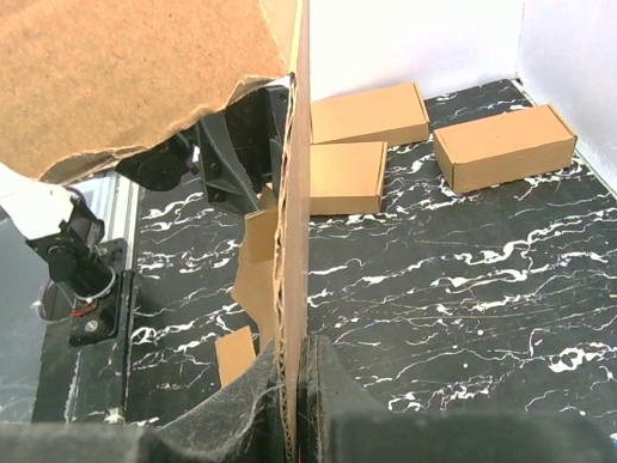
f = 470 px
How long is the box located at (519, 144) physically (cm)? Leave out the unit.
19.1
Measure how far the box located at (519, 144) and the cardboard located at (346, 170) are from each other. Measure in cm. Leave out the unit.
25.7
